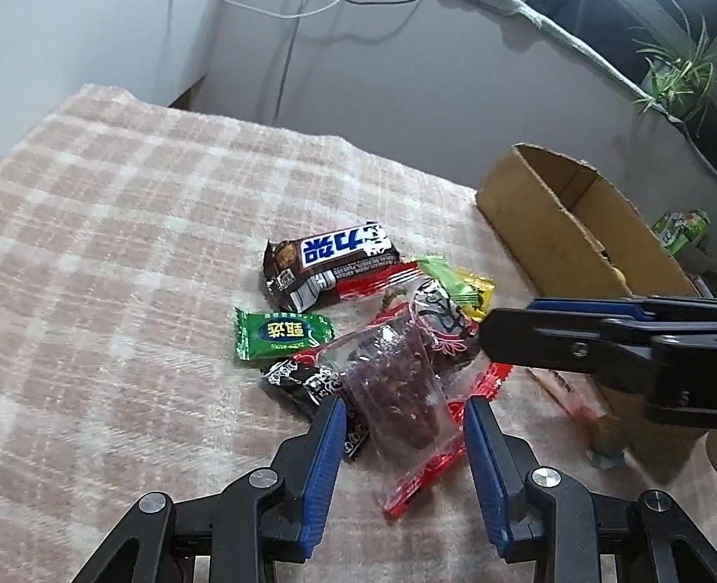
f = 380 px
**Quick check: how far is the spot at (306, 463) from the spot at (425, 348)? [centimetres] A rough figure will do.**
roughly 8 cm

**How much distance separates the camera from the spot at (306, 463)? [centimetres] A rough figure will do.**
Roughly 8 cm from the viewpoint.

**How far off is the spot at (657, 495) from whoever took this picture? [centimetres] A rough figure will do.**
6 cm or so.

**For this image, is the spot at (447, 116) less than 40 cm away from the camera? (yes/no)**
No

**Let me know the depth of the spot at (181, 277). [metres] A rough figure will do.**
Looks like 0.17 m.

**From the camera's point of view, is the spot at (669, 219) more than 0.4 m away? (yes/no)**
Yes

